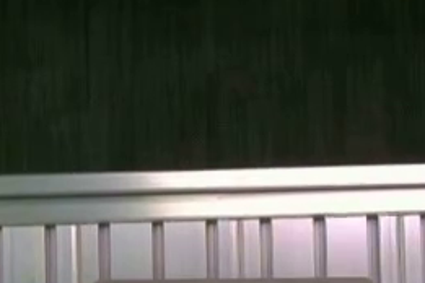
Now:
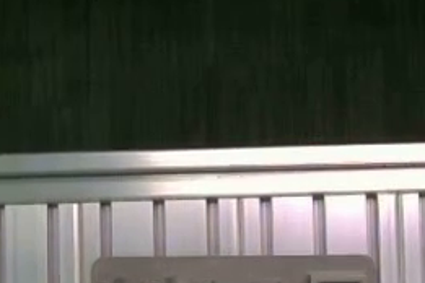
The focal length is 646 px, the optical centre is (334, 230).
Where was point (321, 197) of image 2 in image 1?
[322, 219]
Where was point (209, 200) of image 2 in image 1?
[208, 222]
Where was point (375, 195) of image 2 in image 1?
[376, 217]
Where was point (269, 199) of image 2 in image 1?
[269, 220]
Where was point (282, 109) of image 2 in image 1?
[282, 118]
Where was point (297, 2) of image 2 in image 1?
[296, 10]
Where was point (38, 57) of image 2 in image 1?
[37, 65]
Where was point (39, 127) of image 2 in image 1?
[38, 136]
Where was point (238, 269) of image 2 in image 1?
out of view
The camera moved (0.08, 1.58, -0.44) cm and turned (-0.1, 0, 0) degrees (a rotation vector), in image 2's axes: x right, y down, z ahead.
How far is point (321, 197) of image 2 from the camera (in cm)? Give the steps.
Same point in image 1: (322, 219)
Lens distortion: small
Without the rotation = (322, 219) rotated by (0.1, 0, 0) degrees = (322, 218)
Shift in y = 218 - 197 = 21 px
Pixels from centre = 218 - 230 = -12 px
Depth = (focal length × move down - pixels from centre × move ahead) / shift = (646 × 1.58 - (-12) × (-0.44)) / 21 = (1020.68 - 5.28) / 21 = 1015.4 / 21 = 48.4 cm
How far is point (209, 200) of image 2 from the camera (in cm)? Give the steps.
Same point in image 1: (208, 222)
Lens distortion: small
Without the rotation = (208, 222) rotated by (0.1, 0, 0) degrees = (208, 221)
Shift in y = 221 - 200 = 21 px
Pixels from centre = 221 - 230 = -9 px
Depth = (focal length × move down - pixels from centre × move ahead) / shift = (646 × 1.58 - (-9) × (-0.44)) / 21 = (1020.68 - 3.96) / 21 = 1016.72 / 21 = 48.4 cm
